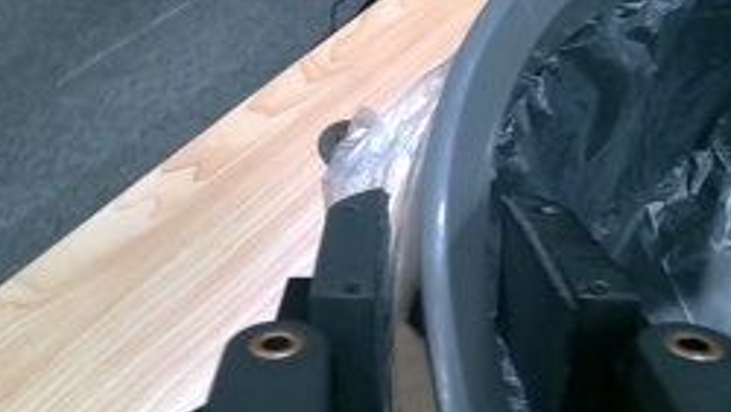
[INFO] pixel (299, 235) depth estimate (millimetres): 420
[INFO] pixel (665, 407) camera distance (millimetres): 62
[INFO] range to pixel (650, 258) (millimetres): 218
